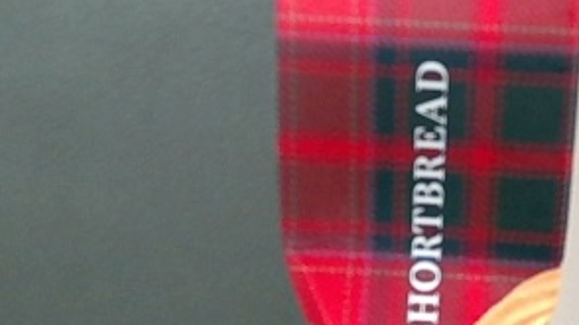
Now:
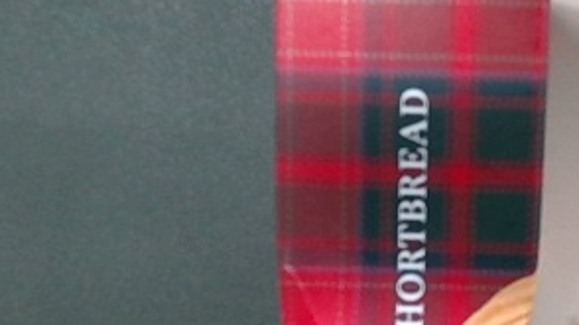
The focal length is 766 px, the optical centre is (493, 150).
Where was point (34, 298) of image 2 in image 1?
[126, 144]
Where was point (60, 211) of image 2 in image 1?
[146, 77]
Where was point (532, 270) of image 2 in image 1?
moved
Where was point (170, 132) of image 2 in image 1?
[232, 17]
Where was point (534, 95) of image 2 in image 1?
moved
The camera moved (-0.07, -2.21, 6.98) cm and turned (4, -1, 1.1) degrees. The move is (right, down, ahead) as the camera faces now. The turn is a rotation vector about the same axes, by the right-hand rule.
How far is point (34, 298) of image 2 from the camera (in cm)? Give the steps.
Match in image 1: (126, 144)
Lens distortion: small
With the camera's turn undone = (126, 144) rotated by (-4, 1, -1.1) degrees = (142, 204)
Shift in x = 142 - 34 = 108 px
Pixels from centre = 142 - 493 = -351 px
Depth = (focal length · move right - pixels from centre · move ahead) / shift = (766 · (-0.07) - (-351) · 6.98) / 108 = (-53.62 - (-2449.98)) / 108 = 2396.36 / 108 = 22.2 cm
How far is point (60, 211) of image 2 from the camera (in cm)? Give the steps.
Match in image 1: (146, 77)
Lens distortion: small
With the camera's turn undone = (146, 77) rotated by (-4, 1, -1.1) degrees = (162, 138)
Shift in x = 162 - 60 = 102 px
Pixels from centre = 162 - 493 = -331 px
Depth = (focal length · move right - pixels from centre · move ahead) / shift = (766 · (-0.07) - (-331) · 6.98) / 102 = (-53.62 - (-2310.38)) / 102 = 2256.76 / 102 = 22.1 cm
